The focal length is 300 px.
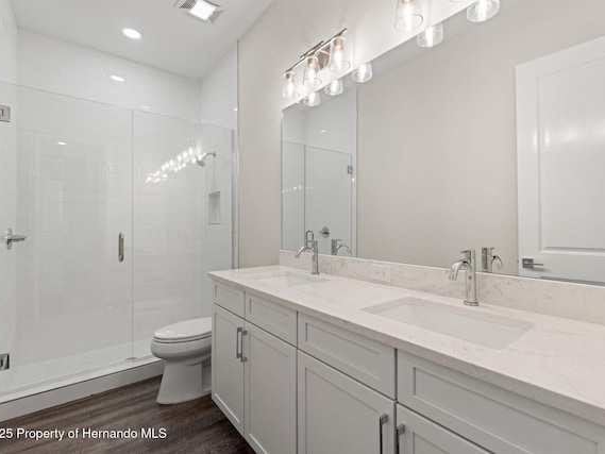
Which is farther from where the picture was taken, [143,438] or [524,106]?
[143,438]

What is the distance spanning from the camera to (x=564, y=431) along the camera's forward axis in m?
0.52

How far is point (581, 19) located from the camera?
902mm

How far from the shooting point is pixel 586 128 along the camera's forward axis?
2.89 ft

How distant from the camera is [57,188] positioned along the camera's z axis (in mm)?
2498

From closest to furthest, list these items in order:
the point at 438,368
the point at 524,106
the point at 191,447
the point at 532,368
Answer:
the point at 532,368, the point at 438,368, the point at 524,106, the point at 191,447

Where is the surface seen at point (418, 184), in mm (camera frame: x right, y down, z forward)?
(523, -191, 1351)

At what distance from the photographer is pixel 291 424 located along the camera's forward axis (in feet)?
3.83

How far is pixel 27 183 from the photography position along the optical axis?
7.79 feet

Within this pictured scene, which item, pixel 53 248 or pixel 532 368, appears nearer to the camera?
pixel 532 368

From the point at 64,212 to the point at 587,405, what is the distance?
3165 mm

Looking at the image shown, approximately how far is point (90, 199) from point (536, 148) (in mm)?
3059

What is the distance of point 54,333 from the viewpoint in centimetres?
250

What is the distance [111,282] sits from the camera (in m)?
2.73

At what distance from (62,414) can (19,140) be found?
193 cm

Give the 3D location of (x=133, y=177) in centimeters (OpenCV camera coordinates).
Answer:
(-154, -46, 285)

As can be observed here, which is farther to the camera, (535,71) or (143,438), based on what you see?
(143,438)

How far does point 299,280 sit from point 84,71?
274 cm

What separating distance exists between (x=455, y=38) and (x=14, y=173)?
9.54ft

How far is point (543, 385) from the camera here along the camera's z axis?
0.53 metres

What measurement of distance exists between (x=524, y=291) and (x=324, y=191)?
117 cm

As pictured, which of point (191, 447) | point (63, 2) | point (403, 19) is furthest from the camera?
point (63, 2)

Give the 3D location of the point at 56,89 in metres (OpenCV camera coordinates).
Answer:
(-2.08, -1.16, 2.67)
